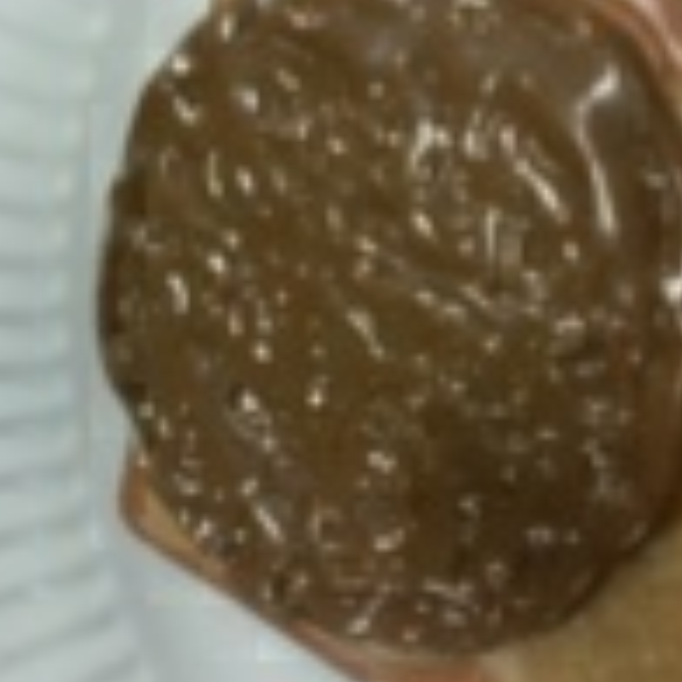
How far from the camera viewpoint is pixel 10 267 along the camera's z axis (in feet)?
0.511

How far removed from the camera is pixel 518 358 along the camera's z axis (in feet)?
0.333

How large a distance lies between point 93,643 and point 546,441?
0.284ft

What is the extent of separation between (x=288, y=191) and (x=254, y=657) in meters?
0.070

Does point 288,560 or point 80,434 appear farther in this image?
point 80,434

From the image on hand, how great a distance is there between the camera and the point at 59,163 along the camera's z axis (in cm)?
15.1

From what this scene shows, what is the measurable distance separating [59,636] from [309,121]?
0.090m

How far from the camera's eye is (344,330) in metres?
0.112

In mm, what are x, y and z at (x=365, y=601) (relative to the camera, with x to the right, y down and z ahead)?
(3, 29, 116)

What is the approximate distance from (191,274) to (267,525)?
0.031m

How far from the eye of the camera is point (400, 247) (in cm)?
10.8

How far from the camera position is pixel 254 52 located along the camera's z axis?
11.6 cm

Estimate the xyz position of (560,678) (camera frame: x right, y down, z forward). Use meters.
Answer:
(0.022, 0.034, 0.105)

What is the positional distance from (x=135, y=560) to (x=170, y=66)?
0.239 feet

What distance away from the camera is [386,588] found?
4.48 inches

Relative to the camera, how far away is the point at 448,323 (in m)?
0.105

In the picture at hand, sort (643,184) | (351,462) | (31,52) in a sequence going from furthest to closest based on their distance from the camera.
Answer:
1. (31,52)
2. (351,462)
3. (643,184)

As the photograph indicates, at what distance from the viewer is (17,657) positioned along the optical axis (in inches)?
6.28

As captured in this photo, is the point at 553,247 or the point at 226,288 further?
the point at 226,288

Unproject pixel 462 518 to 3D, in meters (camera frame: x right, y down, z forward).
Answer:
(0.013, 0.018, 0.107)

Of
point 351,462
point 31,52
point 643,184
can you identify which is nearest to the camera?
point 643,184
